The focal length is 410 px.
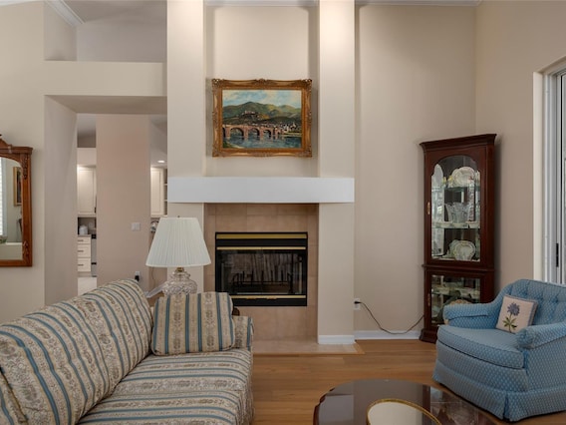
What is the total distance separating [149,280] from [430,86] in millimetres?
4686

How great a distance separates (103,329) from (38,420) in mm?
555

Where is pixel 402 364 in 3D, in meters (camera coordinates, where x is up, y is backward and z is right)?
(-1.28, -3.43, 1.00)

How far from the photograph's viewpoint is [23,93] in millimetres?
3983

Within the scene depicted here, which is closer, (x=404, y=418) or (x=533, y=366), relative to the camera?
(x=404, y=418)

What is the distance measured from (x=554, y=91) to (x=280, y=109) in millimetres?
2325

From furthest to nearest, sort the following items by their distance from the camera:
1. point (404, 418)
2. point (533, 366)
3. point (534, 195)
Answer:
point (534, 195) → point (533, 366) → point (404, 418)

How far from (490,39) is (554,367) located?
9.77 ft

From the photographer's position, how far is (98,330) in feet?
6.40

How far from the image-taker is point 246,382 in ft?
7.08

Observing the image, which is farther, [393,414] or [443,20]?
[443,20]

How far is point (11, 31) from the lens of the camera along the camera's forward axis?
13.1 feet

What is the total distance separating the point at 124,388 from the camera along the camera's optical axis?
1946mm

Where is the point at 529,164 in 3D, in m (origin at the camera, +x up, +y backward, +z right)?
(0.39, -3.26, 2.00)

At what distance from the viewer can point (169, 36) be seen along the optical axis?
12.7 feet

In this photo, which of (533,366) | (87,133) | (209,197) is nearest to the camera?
(533,366)

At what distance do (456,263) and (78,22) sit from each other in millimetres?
4686

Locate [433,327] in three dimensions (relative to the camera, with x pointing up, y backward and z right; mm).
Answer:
(-1138, -4012, 1493)

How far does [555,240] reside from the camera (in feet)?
10.4

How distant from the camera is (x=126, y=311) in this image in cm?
227

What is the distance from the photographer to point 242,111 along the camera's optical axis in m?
4.02

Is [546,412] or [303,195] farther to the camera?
[303,195]

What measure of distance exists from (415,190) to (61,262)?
375 centimetres
